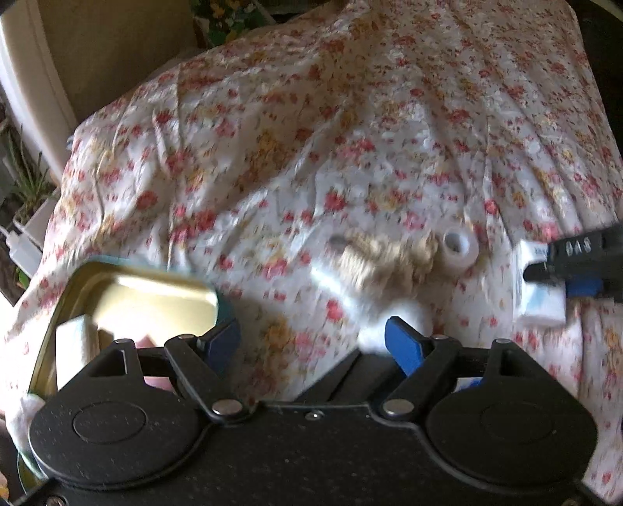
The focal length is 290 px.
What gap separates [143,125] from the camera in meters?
0.27

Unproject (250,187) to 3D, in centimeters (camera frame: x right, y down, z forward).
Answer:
(-7.1, -7.4, 31.4)

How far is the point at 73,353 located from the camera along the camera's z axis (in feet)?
0.63

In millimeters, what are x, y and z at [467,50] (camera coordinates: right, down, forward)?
(331, -442, 448)

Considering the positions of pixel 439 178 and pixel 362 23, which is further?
pixel 362 23

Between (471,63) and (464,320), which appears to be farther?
(471,63)

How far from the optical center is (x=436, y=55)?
0.46m

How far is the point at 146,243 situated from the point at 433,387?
31.4cm

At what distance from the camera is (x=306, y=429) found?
0.06 m

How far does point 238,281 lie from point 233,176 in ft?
0.38

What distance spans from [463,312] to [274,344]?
172mm

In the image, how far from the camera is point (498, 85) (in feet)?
1.32

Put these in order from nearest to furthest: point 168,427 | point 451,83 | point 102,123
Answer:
1. point 168,427
2. point 102,123
3. point 451,83

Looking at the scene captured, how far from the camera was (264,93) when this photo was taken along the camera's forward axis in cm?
31.6

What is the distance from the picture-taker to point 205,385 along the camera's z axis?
67mm

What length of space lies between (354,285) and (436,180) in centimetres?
18.9

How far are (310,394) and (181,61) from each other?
58.1 centimetres

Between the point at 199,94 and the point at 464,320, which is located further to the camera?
the point at 199,94

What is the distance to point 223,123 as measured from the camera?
0.29 m

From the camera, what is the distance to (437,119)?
1.214ft

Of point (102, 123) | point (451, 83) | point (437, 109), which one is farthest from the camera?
point (451, 83)

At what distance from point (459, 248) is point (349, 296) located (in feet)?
0.41

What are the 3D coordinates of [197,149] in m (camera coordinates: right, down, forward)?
(-0.124, -0.112, 0.278)
